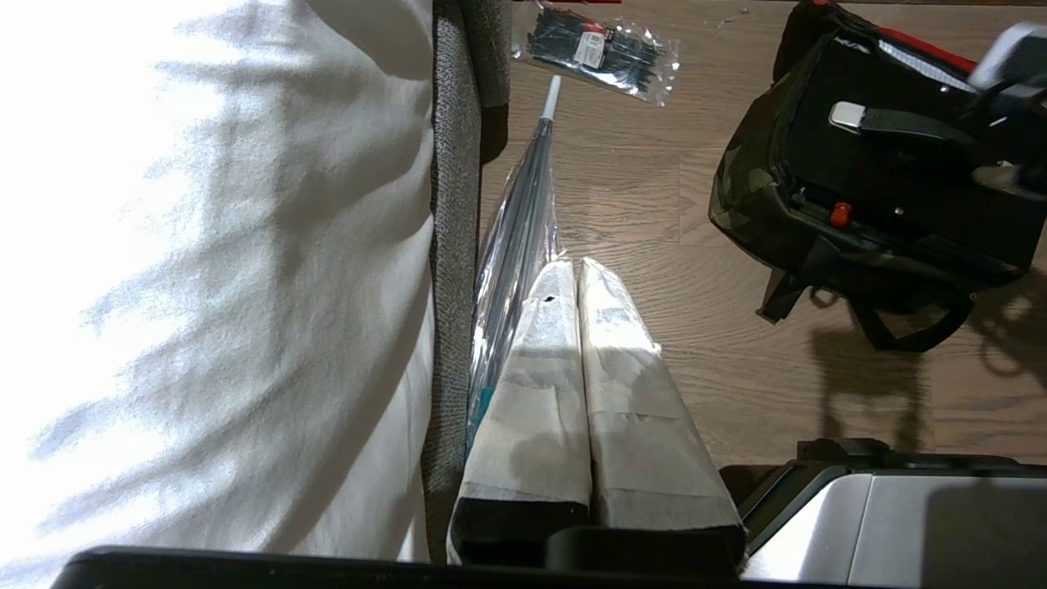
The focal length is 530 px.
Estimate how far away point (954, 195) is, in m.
0.547
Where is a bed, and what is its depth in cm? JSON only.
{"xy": [205, 270], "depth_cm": 14.9}
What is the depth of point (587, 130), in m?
0.743
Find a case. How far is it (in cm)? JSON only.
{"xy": [900, 173], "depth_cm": 55.4}
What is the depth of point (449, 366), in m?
0.434
